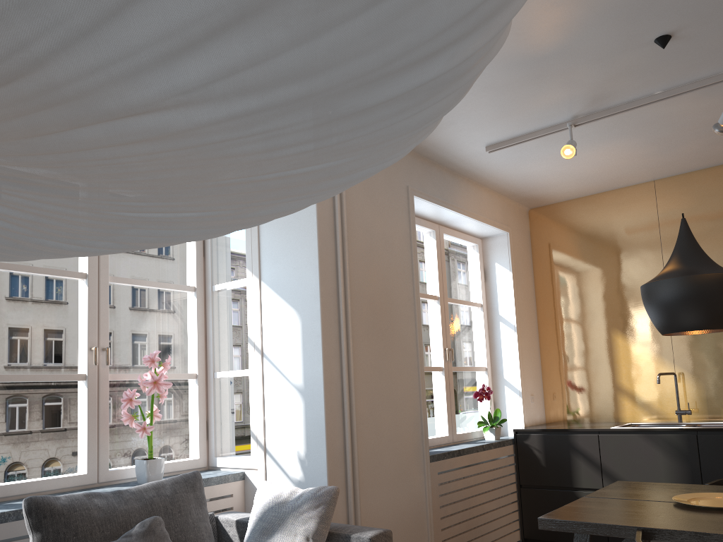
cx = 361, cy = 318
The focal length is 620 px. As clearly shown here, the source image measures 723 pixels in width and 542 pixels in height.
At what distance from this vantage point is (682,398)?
474cm

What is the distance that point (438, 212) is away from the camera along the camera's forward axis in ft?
14.8

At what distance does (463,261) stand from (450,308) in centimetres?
475

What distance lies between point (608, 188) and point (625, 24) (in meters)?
2.52

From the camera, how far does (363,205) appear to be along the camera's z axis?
12.0 ft

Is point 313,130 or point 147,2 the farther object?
point 313,130

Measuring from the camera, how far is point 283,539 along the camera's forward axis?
8.37 ft

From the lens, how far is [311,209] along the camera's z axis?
132 inches

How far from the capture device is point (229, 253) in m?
51.8

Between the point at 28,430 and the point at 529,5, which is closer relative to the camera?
the point at 529,5

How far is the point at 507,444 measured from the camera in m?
4.76

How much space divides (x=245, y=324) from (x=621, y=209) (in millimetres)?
53065

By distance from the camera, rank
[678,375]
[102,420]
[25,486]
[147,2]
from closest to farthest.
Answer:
[147,2]
[25,486]
[102,420]
[678,375]

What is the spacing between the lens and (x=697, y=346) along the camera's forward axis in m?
4.70

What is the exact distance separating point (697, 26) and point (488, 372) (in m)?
2.98

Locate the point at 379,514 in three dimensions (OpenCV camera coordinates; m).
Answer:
(0.10, 1.09, 3.45)

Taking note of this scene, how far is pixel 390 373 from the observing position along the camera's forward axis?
3.69m

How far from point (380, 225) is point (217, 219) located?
2.98 metres

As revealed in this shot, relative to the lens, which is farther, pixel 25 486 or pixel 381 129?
pixel 25 486

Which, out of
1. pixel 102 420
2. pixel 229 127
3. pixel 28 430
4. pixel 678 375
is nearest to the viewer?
pixel 229 127

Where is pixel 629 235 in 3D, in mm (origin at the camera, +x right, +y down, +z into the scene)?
(2172, -670, 5060)

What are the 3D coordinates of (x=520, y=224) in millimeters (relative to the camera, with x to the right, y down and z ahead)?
(1380, -818, 5436)

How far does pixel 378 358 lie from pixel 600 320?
96.1 inches
